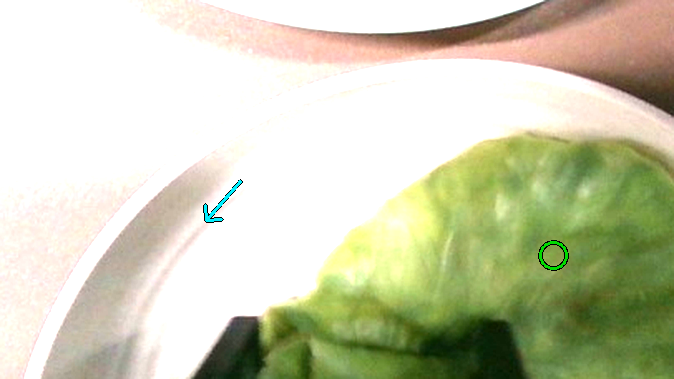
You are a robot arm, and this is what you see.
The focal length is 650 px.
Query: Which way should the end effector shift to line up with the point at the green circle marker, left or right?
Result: Right
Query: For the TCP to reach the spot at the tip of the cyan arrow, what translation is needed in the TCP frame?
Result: 3.7 centimetres left, then 4.1 centimetres up, then 0.9 centimetres back
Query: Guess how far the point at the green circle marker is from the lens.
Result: 14.7 centimetres
